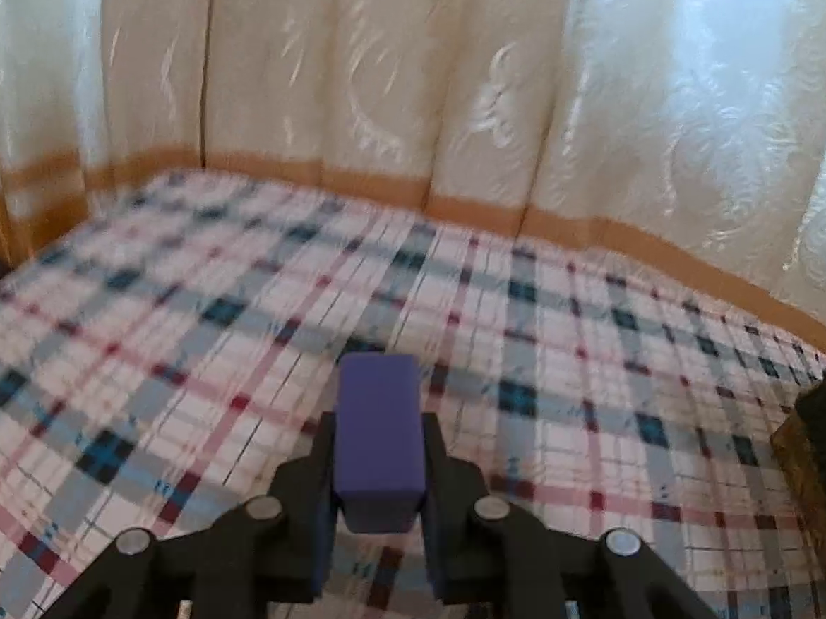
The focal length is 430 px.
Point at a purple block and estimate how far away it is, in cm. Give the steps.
Pixel: (380, 451)
Edge pixels: (334, 443), (423, 443)
Size in pixels = 423 - 334 = 89 px
Actual size ≈ 2.0 cm
Depth = focal length × actual size / size in pixels = 430 × 2.0 / 89 = 9.7 cm
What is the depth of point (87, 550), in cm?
11.7
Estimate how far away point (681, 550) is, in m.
0.141
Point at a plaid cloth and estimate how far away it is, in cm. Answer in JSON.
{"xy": [137, 377], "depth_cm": 18.8}
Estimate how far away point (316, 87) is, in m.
0.327
